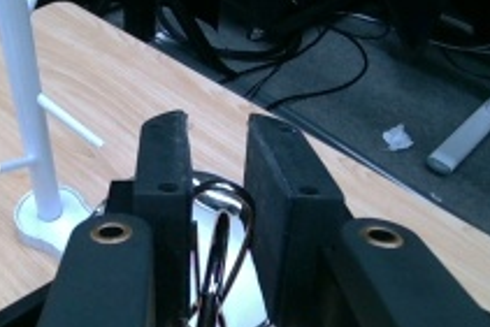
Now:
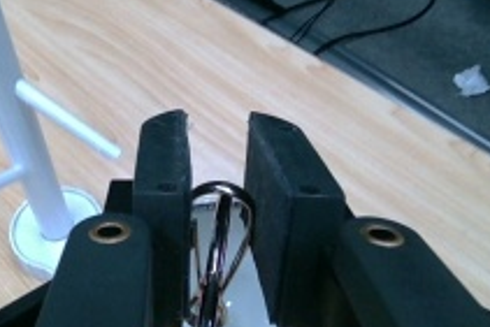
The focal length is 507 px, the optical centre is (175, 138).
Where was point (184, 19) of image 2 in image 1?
[146, 70]
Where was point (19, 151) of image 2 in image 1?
[34, 143]
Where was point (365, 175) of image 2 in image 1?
hidden
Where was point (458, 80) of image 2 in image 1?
[386, 136]
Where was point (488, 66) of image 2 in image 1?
[412, 125]
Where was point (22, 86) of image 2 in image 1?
[41, 97]
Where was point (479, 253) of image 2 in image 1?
hidden
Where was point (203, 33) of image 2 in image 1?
[160, 80]
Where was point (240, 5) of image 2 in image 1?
[197, 69]
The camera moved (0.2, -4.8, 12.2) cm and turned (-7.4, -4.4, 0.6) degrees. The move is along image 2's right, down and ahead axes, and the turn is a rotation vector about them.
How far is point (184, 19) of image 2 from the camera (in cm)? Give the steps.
Match in image 1: (146, 70)
Lens distortion: small
Without the rotation = (146, 70) rotated by (7.4, 4.4, -0.6) degrees = (184, 2)
Parallax in y = 2 - 19 = -17 px
Pixels from centre = 2 - 138 = -136 px
Depth = (focal length * move down - pixels from centre * move ahead) / parallax = (507 * (-4.8) - (-136) * 12.2) / (-17) = (-2433.6 - (-1659.2)) / (-17) = -774.4 / (-17) = 45.6 cm
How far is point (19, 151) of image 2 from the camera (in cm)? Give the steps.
Match in image 1: (34, 143)
Lens distortion: small
Without the rotation = (34, 143) rotated by (7.4, 4.4, -0.6) degrees = (74, 79)
Parallax in y = 79 - 151 = -72 px
Pixels from centre = 79 - 138 = -59 px
Depth = (focal length * move down - pixels from centre * move ahead) / parallax = (507 * (-4.8) - (-59) * 12.2) / (-72) = (-2433.6 - (-719.8)) / (-72) = -1713.8 / (-72) = 23.8 cm
